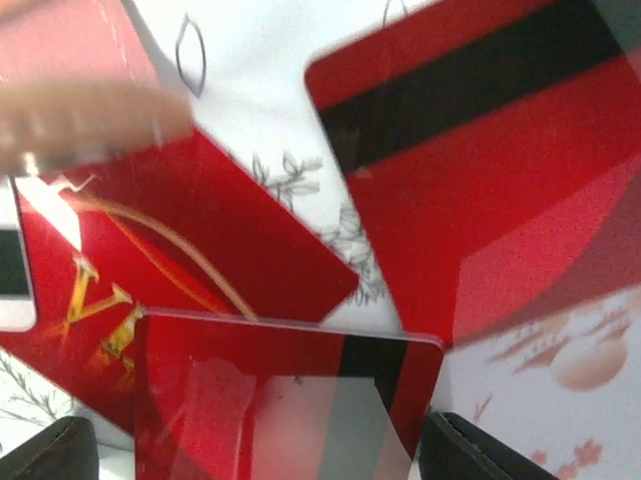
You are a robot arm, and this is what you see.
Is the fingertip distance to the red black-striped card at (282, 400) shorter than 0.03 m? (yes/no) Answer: yes
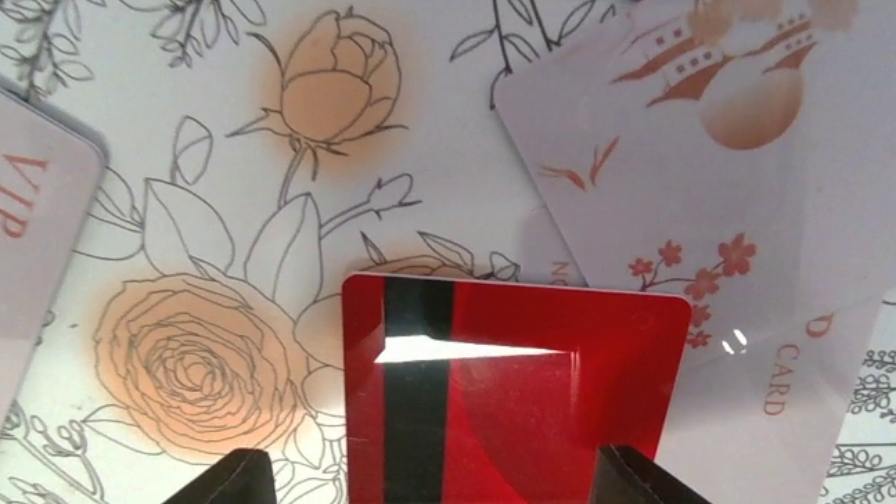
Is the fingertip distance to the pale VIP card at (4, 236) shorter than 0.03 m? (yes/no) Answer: no
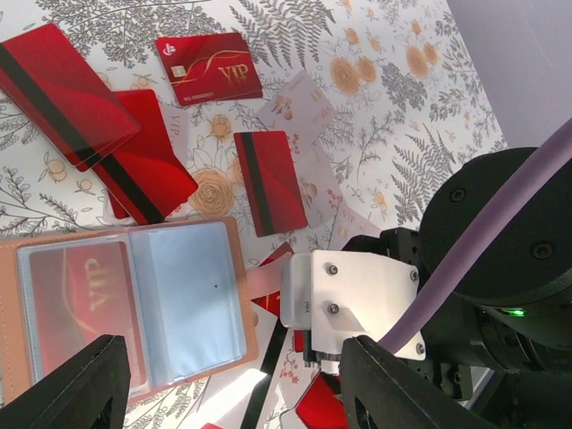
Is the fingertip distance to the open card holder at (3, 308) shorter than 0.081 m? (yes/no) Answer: no
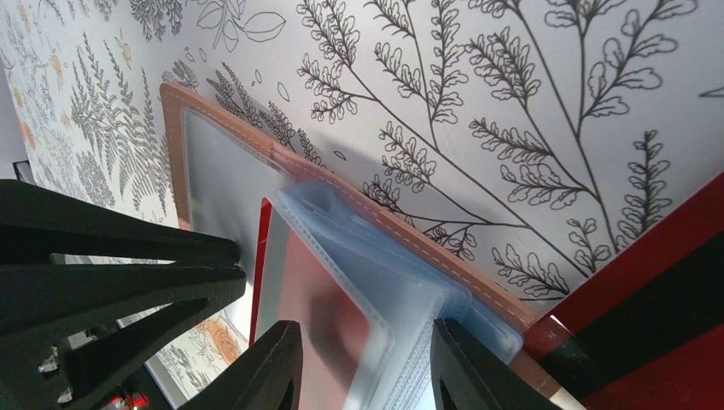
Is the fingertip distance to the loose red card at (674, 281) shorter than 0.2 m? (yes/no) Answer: yes
